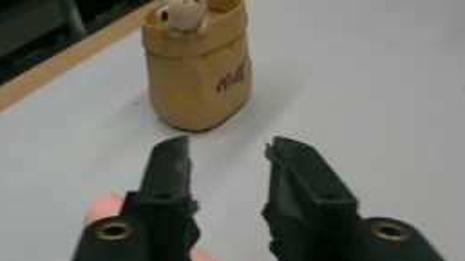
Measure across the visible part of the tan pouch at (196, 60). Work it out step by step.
Real size ≈ 7.4 cm
Endpoints: (148, 67), (248, 54)
Size in the image = √((248 - 148)² + (67 - 54)²) = 101 px
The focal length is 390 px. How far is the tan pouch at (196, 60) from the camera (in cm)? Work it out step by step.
Depth = focal length × real size / size in the image = 390 × 7.4 / 101 = 28.6 cm
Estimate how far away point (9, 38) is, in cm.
156.7
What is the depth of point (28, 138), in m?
0.33
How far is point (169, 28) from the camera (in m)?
0.25
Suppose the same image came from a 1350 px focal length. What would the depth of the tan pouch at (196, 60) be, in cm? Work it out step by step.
Depth = focal length × real size / size in the image = 1350 × 7.4 / 101 = 98.9 cm
